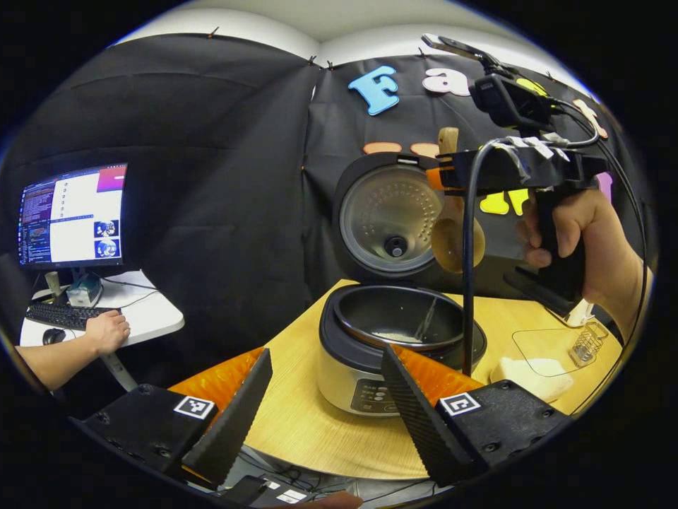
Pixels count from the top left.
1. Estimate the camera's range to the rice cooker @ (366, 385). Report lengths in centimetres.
18
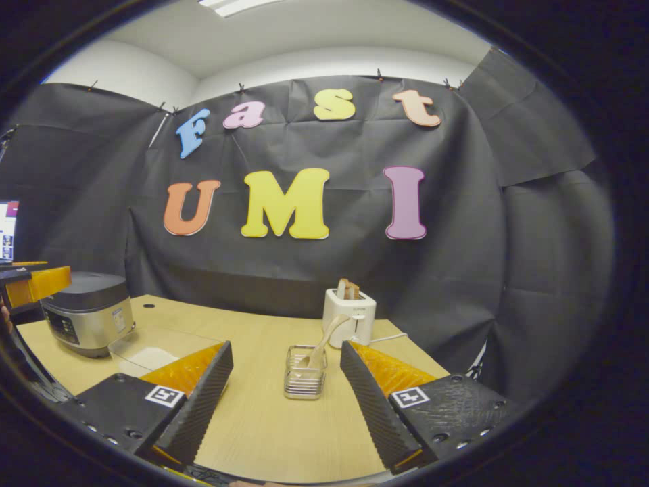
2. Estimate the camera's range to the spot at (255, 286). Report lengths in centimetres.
84
